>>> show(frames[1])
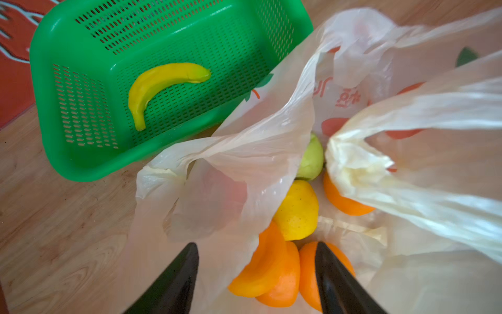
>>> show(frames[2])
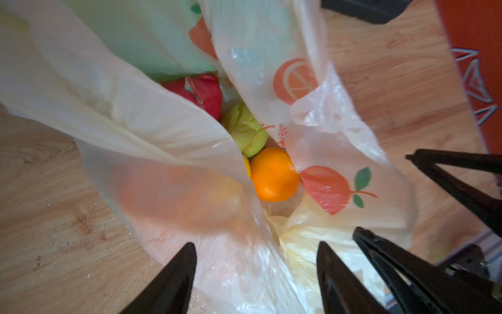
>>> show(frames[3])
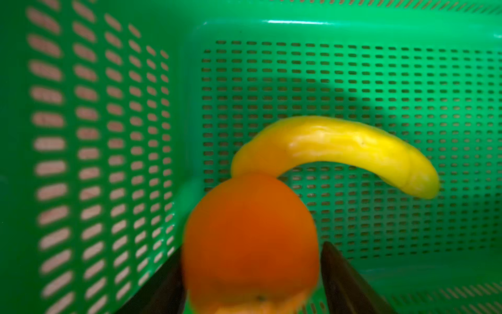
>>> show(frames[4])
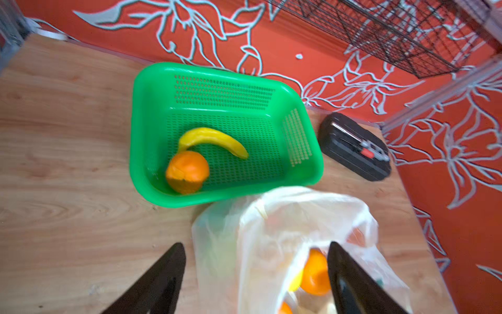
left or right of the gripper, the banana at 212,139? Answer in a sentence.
To grasp the banana at 212,139, the jaws have to slide left.

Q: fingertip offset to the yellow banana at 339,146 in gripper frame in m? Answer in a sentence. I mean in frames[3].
The end effector reaches the yellow banana at 339,146 with its fingertips after moving 0.053 m right, 0.041 m up and 0.036 m forward.

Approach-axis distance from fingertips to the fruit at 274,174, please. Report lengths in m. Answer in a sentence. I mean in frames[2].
Along where the gripper points, the separation between its tips and the fruit at 274,174 is 0.138 m.

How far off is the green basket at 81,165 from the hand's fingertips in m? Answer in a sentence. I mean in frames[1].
The distance from the fingertips to the green basket at 81,165 is 0.272 m.

